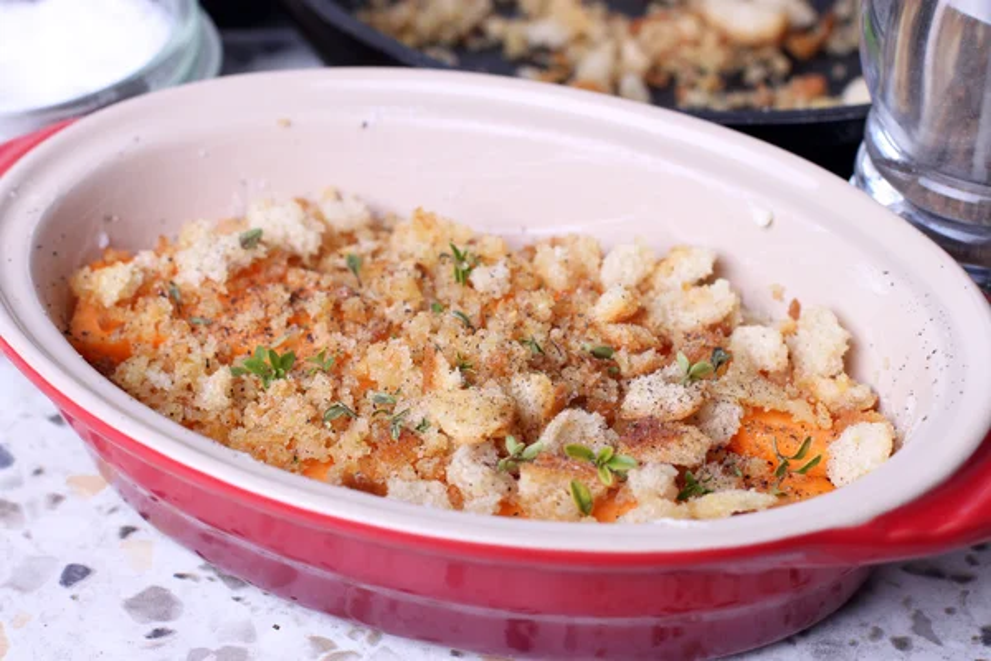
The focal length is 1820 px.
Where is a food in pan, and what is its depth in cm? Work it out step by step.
Location: (479, 362)
Opposite edges: (76, 303), (889, 428)
Apparent span = sqrt((889 - 76)^2 + (428 - 303)^2) = 823 px
Physical span ≈ 18.6 cm
Distance = focal length * physical span / apparent span = 1820 * 18.6 / 823 = 41.1 cm
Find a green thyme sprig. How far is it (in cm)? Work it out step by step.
Location: (603, 461)
Opposite edges: (565, 448), (628, 470)
Apparent span = sqrt((628 - 565)^2 + (470 - 448)^2) = 67 px
Physical span ≈ 1.4 cm
Distance = focal length * physical span / apparent span = 1820 * 1.4 / 67 = 38.0 cm
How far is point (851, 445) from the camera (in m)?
0.390
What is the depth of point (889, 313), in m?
0.411
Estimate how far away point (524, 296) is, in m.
0.430
